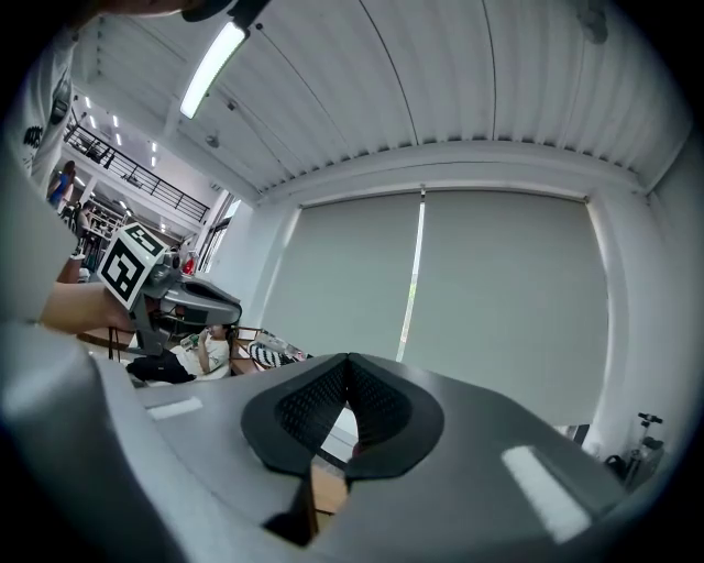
which nearer the surface at 270,289 vs the surface at 430,184: The surface at 430,184.
which nearer the surface at 499,244 vs the surface at 417,207: The surface at 499,244.
which nearer the surface at 294,274 vs the surface at 300,352: The surface at 300,352.
depth of the surface at 452,223: 128 cm.
the surface at 294,274 → the surface at 430,184 length: 180 cm.
